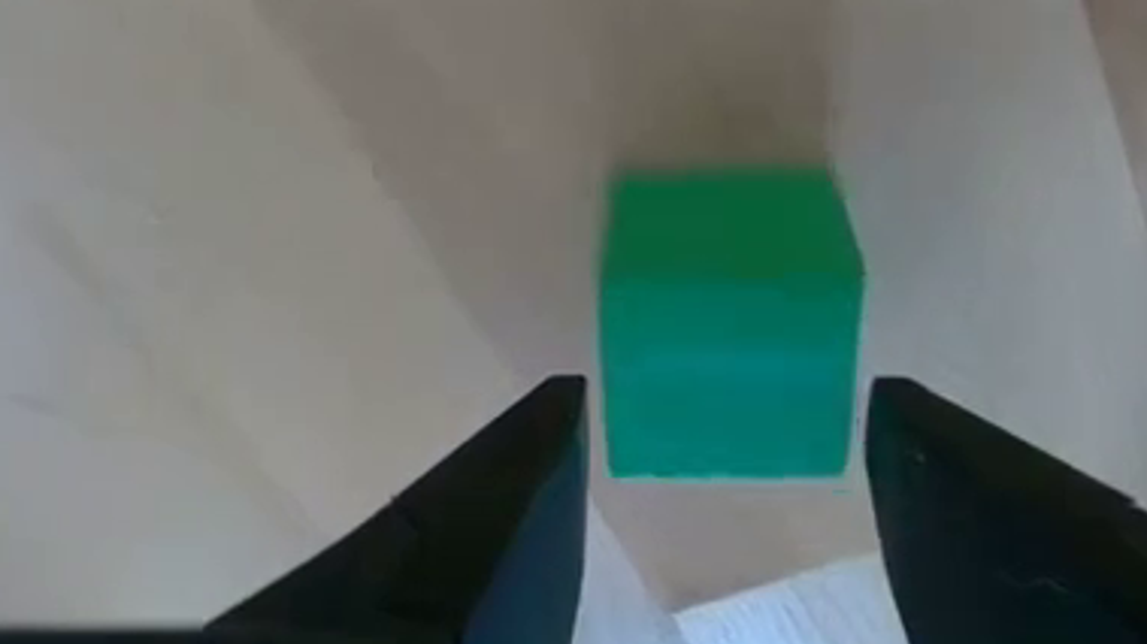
How wide is the green block at column 730, row 279, so I know how far to open the claw?
[A] 0.057 metres
[B] 0.113 metres
[C] 0.224 metres
[D] 0.029 metres
[D] 0.029 metres

Give me the depth of the green block at column 730, row 279.
[A] 0.110 metres
[B] 0.061 metres
[A] 0.110 metres

